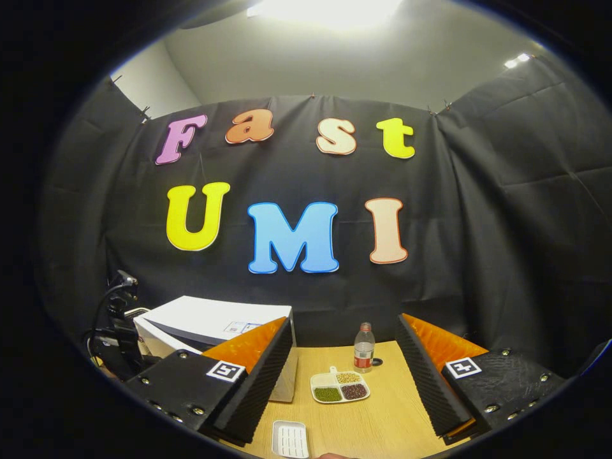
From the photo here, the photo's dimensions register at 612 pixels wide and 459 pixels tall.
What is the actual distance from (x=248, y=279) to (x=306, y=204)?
0.41m

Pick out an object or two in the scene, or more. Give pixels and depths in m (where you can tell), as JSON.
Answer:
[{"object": "divided plate", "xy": [339, 386], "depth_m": 0.406}, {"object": "microwave", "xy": [211, 322], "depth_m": 0.455}, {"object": "small white tray", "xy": [289, 438]}]

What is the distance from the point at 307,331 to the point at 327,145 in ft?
2.98

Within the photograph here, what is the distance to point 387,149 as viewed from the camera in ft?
2.75

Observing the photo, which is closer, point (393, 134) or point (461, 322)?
point (461, 322)

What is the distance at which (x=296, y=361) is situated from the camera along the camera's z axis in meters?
0.54

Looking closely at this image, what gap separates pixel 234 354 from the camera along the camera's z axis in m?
0.09

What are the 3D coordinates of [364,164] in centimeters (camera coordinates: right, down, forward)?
(24.8, -33.0, 83.2)

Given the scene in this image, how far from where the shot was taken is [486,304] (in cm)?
52.3

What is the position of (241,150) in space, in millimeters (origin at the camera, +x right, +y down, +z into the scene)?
(-301, -393, 817)

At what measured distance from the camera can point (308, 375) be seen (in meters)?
0.49

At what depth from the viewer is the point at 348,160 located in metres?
0.83

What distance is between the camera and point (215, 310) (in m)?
0.55

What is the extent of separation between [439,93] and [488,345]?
2399 millimetres

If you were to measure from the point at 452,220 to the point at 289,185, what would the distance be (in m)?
0.74

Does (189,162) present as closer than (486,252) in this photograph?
No

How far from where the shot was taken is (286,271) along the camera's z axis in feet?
2.54

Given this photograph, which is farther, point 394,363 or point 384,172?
point 384,172
